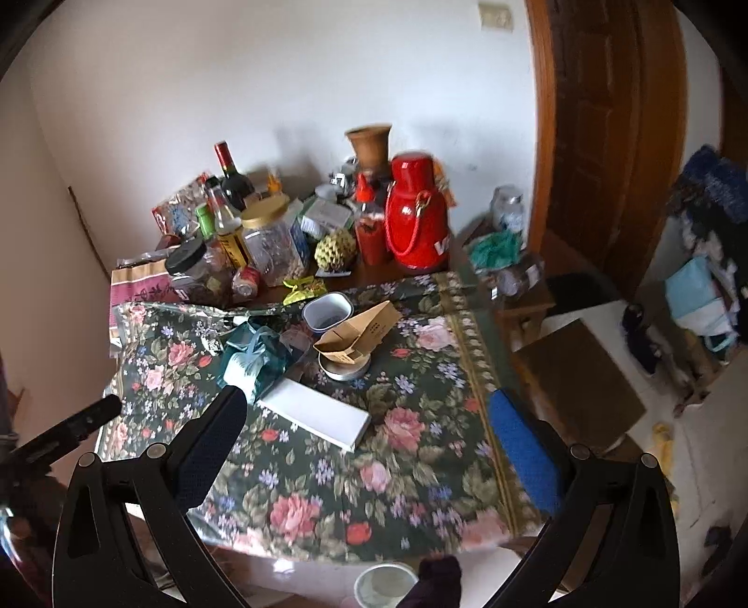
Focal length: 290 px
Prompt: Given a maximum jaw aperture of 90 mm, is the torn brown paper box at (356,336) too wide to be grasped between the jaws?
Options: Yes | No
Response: No

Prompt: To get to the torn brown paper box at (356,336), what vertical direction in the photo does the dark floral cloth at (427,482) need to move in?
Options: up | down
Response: up

